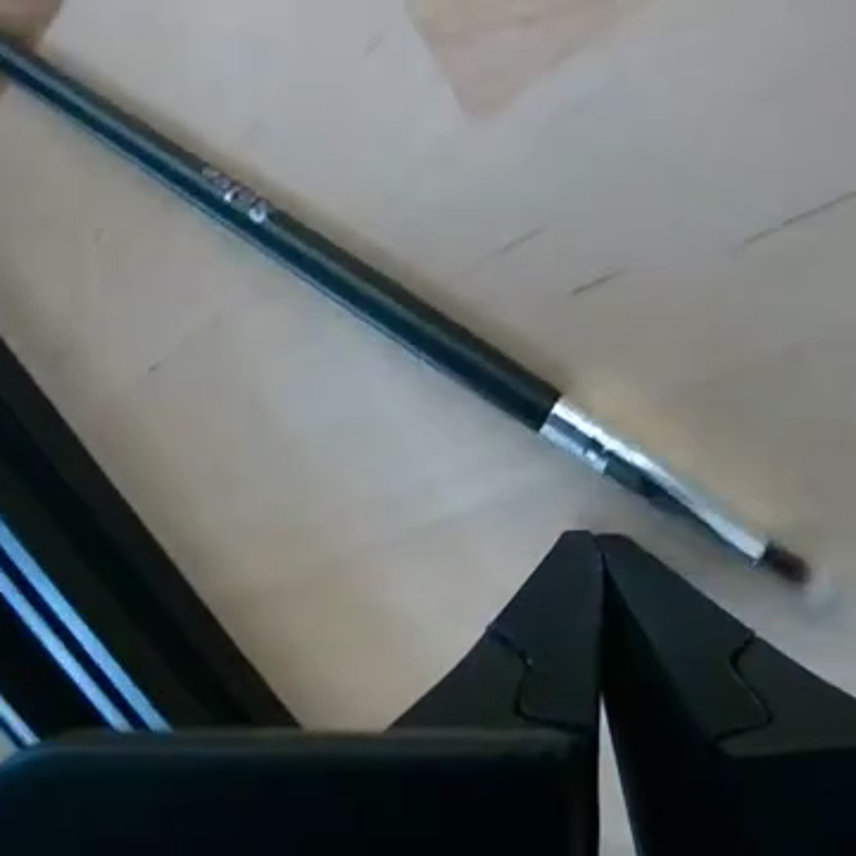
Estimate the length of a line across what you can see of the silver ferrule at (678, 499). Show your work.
Physical size ≈ 3.0 cm
Edge pixels: (550, 415), (761, 553)
Size in the image = sqrt((761 - 550)^2 + (553 - 415)^2) = 252 px
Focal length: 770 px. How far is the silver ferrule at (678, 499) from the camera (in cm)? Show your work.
Distance from the camera = focal length * physical size / size in the image = 770 * 3.0 / 252 = 9.2 cm
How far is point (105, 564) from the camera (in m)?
0.14
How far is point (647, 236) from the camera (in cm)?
8.1
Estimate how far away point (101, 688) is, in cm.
14.2
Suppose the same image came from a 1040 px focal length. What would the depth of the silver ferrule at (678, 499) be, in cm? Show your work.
Distance from the camera = focal length * physical size / size in the image = 1040 * 3.0 / 252 = 12.4 cm
